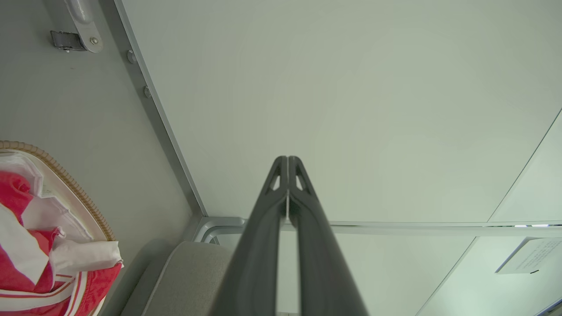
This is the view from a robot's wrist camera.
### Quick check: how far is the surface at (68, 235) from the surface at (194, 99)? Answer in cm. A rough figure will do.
Taking depth into account, the surface at (68, 235) and the surface at (194, 99) are 42cm apart.

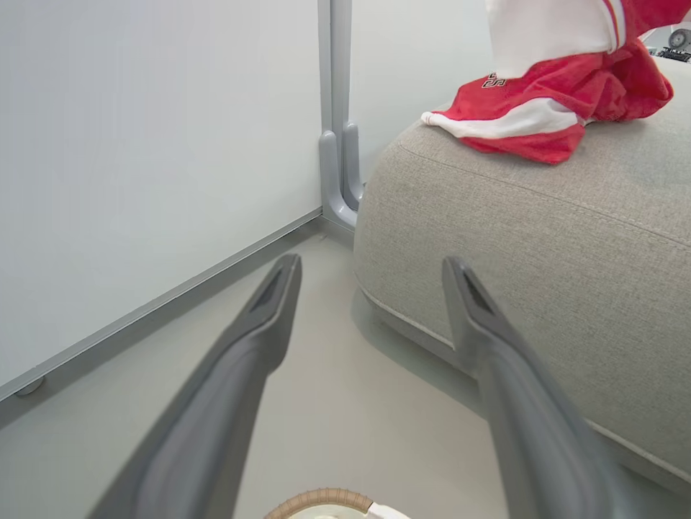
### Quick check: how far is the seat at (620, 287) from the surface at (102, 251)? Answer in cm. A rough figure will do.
Taking depth into account, the seat at (620, 287) and the surface at (102, 251) are 58cm apart.

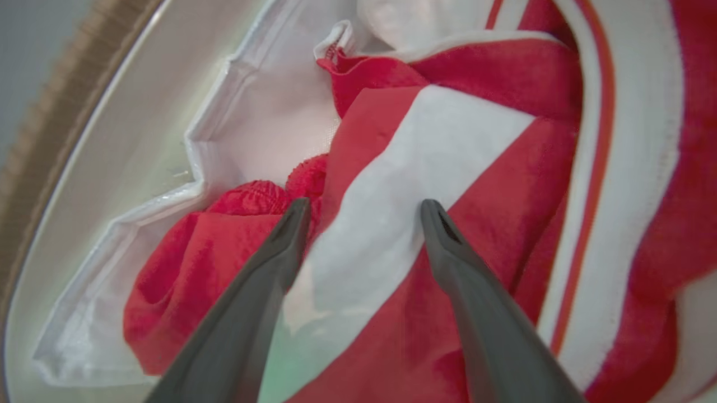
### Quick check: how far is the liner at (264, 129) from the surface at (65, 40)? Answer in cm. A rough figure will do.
Taking depth into account, the liner at (264, 129) and the surface at (65, 40) are 8cm apart.

